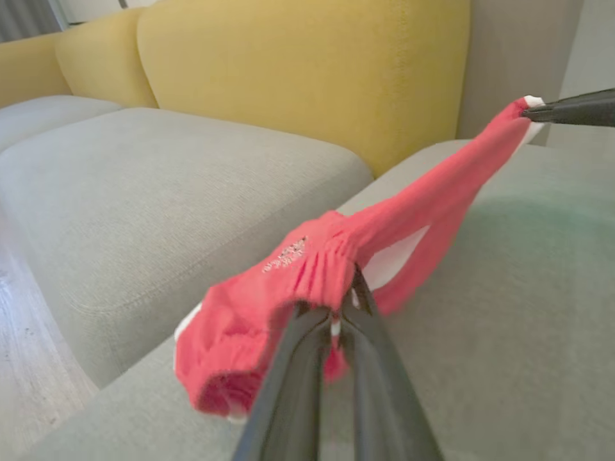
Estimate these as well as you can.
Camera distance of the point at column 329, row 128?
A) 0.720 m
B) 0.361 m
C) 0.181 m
A)
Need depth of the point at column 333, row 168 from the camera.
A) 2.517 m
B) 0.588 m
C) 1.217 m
B)
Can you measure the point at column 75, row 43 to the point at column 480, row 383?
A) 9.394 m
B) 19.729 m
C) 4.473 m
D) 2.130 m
D)
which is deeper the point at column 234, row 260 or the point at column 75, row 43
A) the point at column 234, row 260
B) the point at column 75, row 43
B)
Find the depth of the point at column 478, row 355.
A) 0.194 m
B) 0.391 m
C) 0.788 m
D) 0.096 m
A)
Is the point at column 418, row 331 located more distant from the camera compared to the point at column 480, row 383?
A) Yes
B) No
A)
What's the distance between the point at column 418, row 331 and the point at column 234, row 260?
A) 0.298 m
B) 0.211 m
A)
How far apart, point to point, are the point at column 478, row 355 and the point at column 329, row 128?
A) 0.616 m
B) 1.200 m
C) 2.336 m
A)
